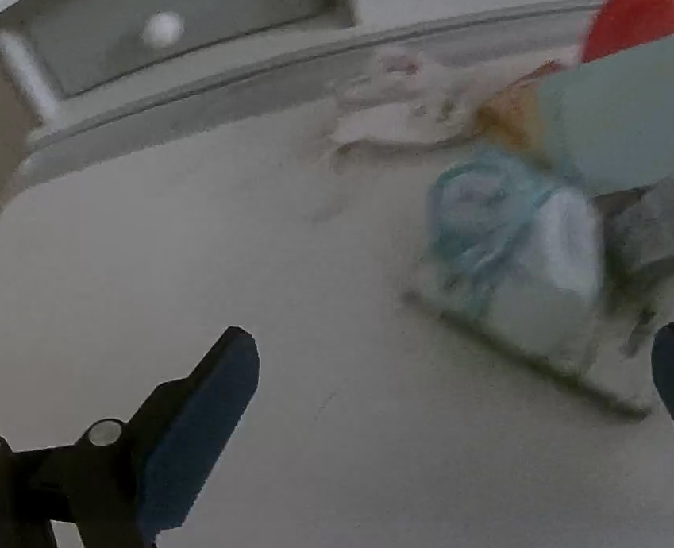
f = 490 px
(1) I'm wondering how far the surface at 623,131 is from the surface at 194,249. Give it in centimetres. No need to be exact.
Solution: 20 cm
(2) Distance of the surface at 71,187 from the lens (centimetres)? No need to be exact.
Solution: 28 cm
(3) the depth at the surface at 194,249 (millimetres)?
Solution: 233 mm
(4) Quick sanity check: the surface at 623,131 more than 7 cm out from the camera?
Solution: yes
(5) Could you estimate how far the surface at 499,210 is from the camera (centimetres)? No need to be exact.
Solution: 15 cm
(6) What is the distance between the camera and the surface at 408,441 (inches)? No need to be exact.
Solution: 7 in
